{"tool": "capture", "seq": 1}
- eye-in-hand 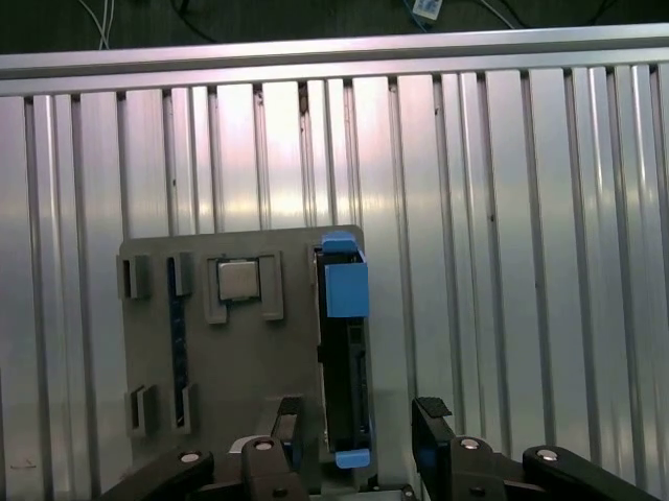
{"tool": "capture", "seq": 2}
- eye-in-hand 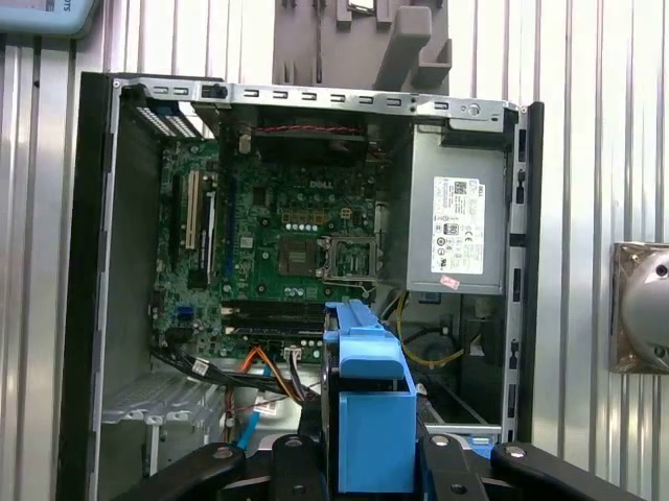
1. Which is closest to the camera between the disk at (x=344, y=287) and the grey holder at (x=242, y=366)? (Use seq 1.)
The disk.
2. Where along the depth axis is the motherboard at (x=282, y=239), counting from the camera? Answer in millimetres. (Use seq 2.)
470 millimeters.
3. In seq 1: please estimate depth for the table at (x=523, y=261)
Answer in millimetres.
368 millimeters.
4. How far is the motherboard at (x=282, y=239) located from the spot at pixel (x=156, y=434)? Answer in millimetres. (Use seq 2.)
231 millimeters.
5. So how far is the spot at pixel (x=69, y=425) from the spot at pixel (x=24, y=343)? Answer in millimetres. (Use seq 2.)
237 millimeters.
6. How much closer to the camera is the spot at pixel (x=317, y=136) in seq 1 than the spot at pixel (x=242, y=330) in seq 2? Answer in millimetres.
85 millimeters.
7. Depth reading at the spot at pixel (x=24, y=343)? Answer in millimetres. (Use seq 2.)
475 millimeters.
